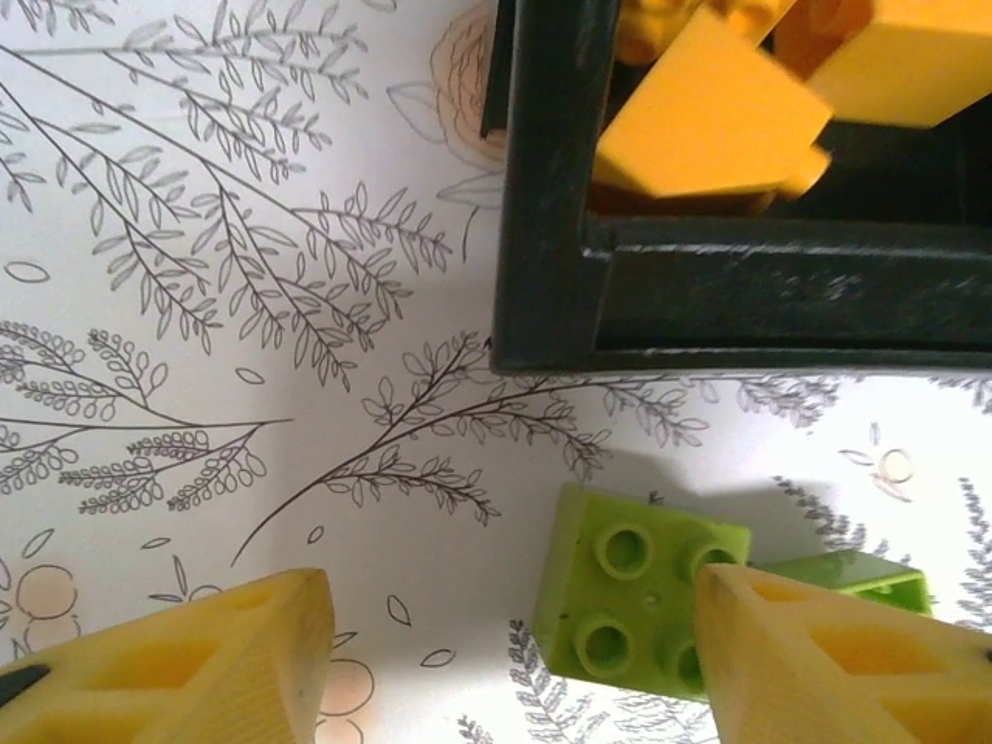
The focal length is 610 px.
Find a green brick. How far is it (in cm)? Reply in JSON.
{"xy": [614, 613], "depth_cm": 10.2}
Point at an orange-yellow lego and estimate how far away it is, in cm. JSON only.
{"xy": [718, 120], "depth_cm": 9.7}
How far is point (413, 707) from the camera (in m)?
0.118
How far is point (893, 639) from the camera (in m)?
0.069
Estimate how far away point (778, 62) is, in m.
0.128
